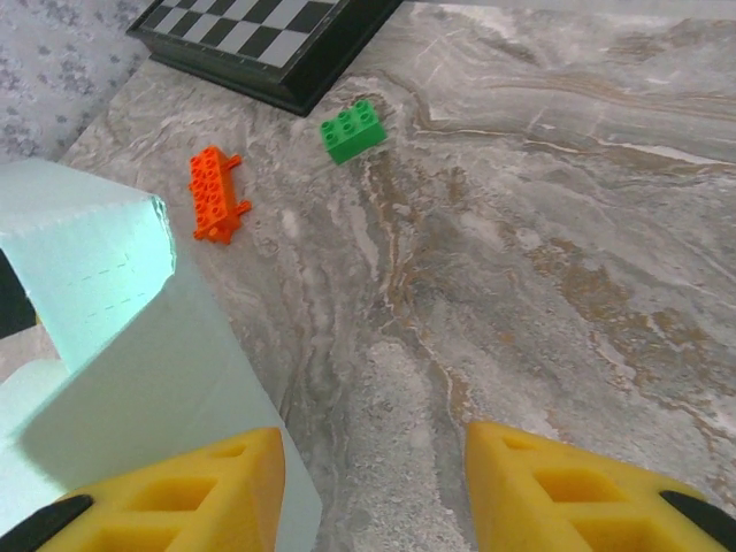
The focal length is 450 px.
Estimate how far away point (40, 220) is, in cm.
10.6
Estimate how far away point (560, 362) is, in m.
0.239
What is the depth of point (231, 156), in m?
0.443
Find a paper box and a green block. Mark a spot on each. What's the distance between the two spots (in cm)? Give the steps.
Paper box: pixel (119, 391), depth ≈ 8.8 cm
Green block: pixel (353, 131), depth ≈ 35.7 cm
Offset in the image plane ≈ 14.3 cm
Depth offset = 35.7 − 8.8 = 26.9 cm
Distance = √(offset in the image plane² + depth offset²) = √(14.3² + 26.9²) = 30.5 cm
